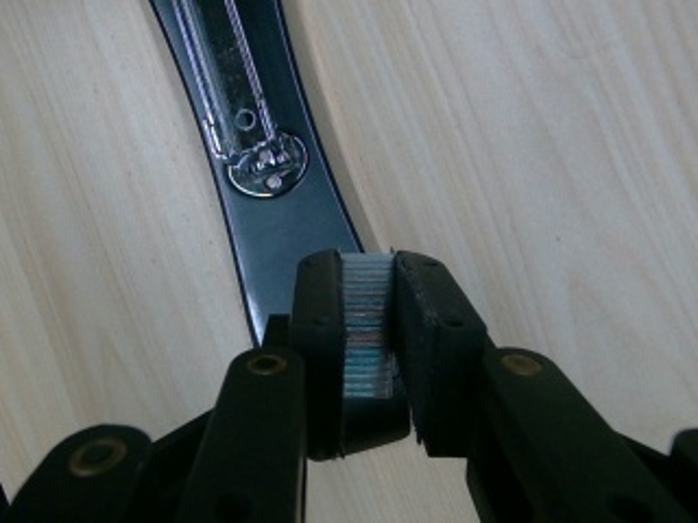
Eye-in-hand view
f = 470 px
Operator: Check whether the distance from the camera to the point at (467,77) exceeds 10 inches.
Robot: No
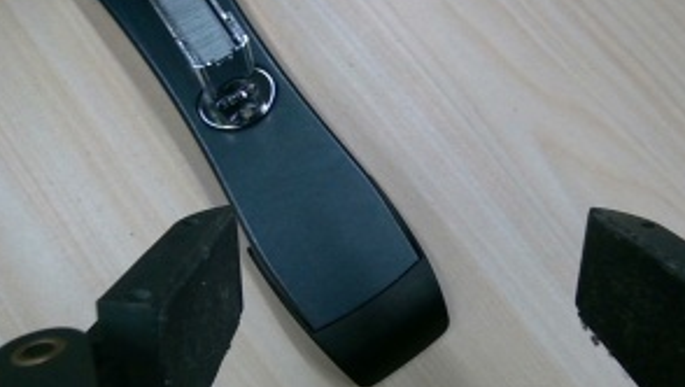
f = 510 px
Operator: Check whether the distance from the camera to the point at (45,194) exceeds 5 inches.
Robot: Yes
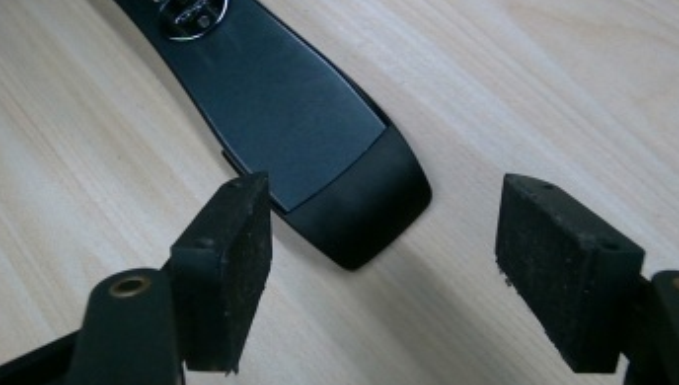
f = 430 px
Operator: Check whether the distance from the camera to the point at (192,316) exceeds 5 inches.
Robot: No
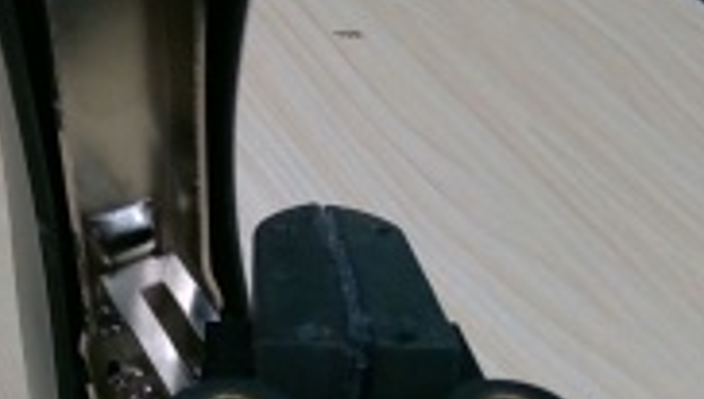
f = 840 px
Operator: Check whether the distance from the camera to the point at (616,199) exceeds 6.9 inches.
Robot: Yes
